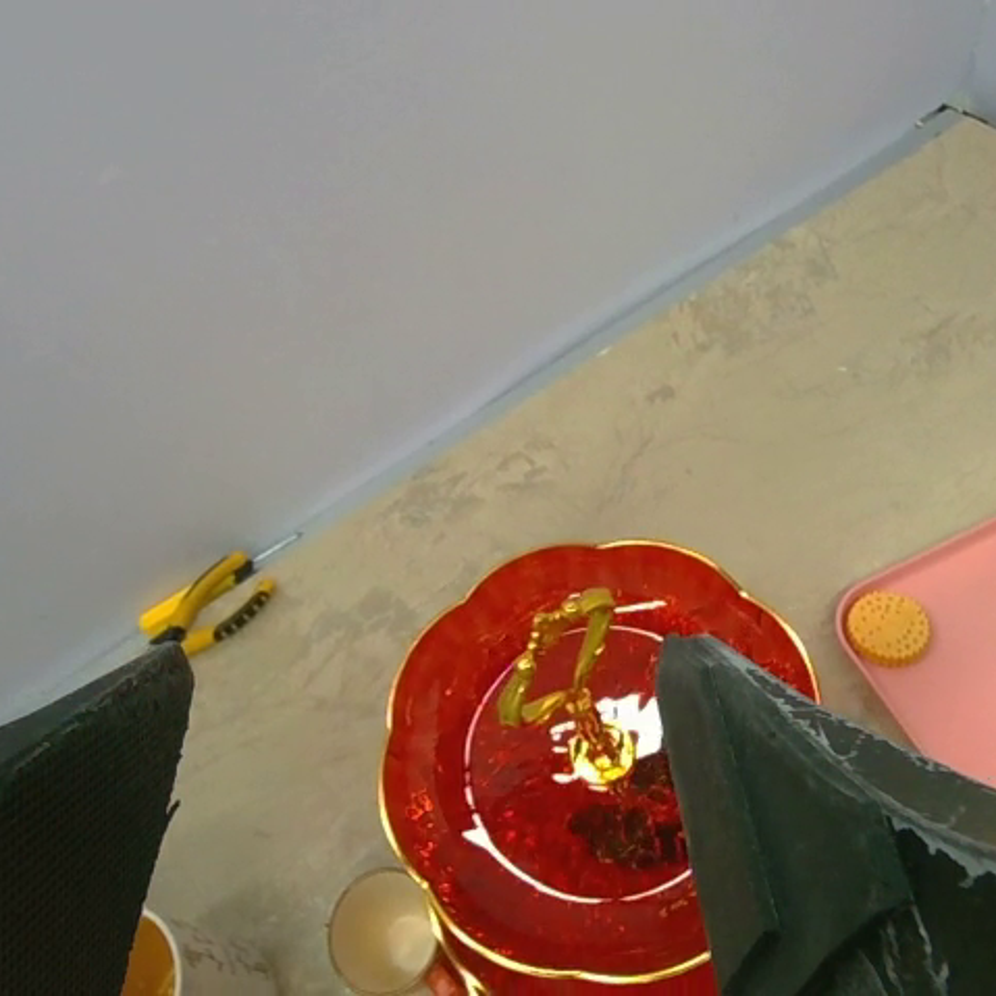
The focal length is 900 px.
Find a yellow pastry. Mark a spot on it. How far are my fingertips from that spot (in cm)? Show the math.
Where the fingertips would meet: pixel (438, 657), depth ≈ 14.8 cm
Yellow pastry: pixel (884, 616), depth ≈ 55.1 cm
Forward = object depth - fingertip depth = 55.1 - 14.8 = 40.3 cm
Right of the fingertips ≈ 25.5 cm
Down from the fingertips ≈ 4.4 cm
Distance = √(forward² + right² + down²) = √(40.3² + 25.5² + 4.4²) = 47.9 cm
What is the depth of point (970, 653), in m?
0.54
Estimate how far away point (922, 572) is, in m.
0.57
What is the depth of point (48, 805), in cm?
9.9
